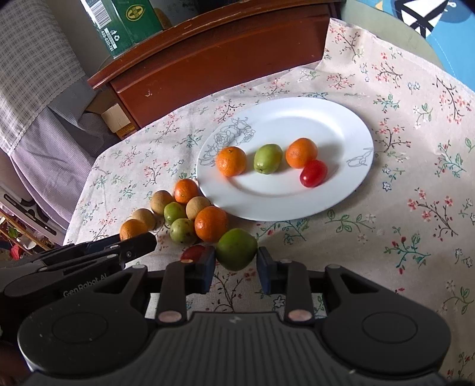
Question: If someone pokes the left side of the green fruit at pixel (236, 248) from the camera's perspective, does it slide closer or farther with respect to the red cherry tomato at pixel (314, 173)?
Answer: closer

Question: Starting your eye at the red cherry tomato at pixel (314, 173) in the image and moving it to the green fruit at pixel (236, 248), does your gaze move right or left?
Answer: left

